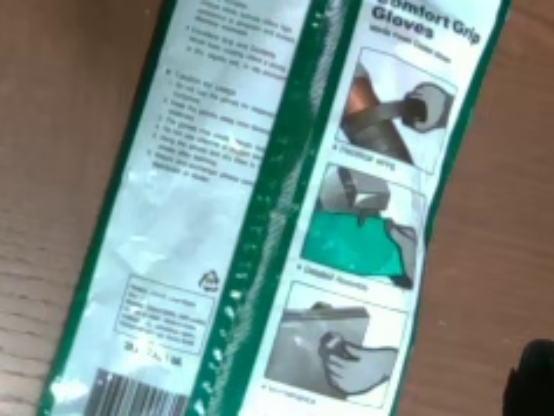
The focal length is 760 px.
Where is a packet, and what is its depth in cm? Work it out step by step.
Location: (218, 407)
Endpoints: (119, 152), (425, 245)
Size in the image = √((425 - 119)² + (245 - 152)²) = 320 px
Physical size ≈ 12.6 cm
Depth = focal length × physical size / size in the image = 760 × 12.6 / 320 = 29.9 cm
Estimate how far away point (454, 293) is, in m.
0.320
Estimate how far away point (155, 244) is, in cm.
29.0
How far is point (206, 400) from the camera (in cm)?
28.6
